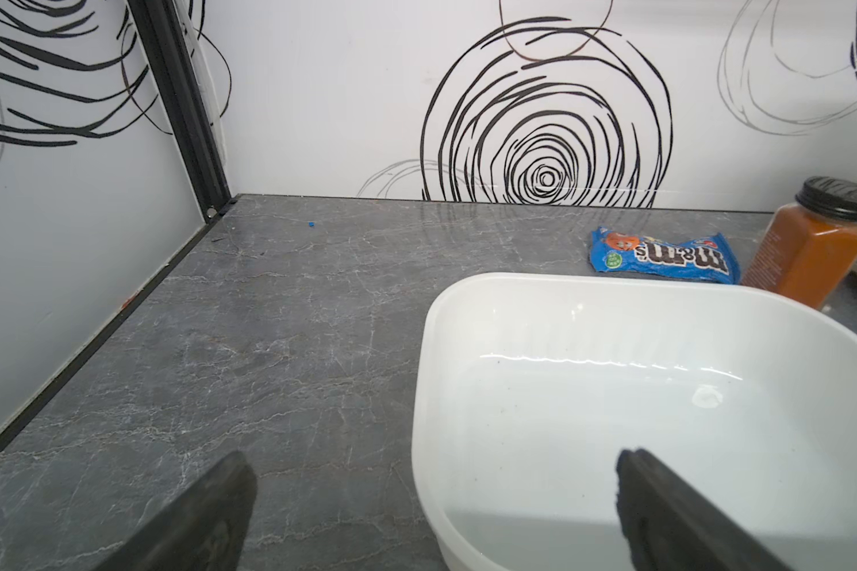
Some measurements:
**Question:** is the amber bottle left of the jaws
Yes or no?
**Answer:** No

**Question:** Distance the end effector must still advance to draw even with the amber bottle, in inches? Leave out the unit.
**Answer:** 7

